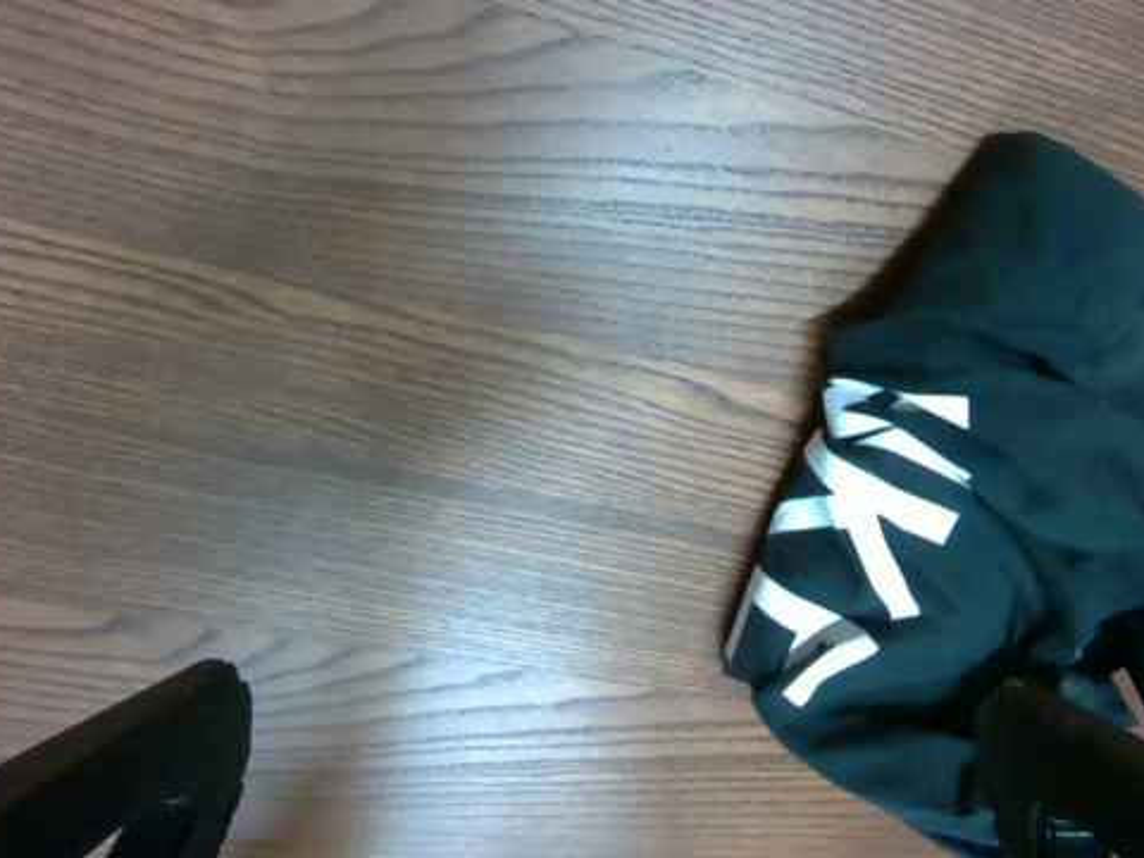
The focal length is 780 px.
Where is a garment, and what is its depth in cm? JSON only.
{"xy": [990, 504], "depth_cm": 35.4}
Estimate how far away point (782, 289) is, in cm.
34.5
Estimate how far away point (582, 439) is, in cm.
35.1
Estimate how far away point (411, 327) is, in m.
0.325
